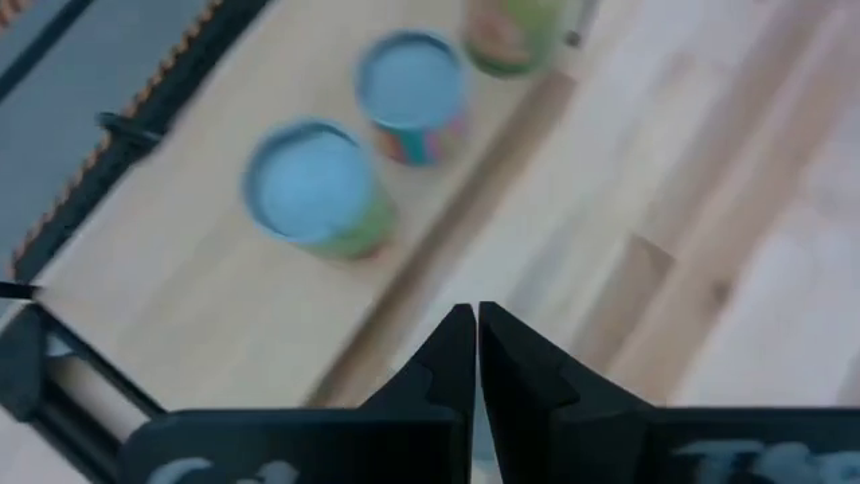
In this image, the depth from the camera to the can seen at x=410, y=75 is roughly 25.5 centimetres.
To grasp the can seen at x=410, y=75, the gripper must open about 6.2 centimetres.
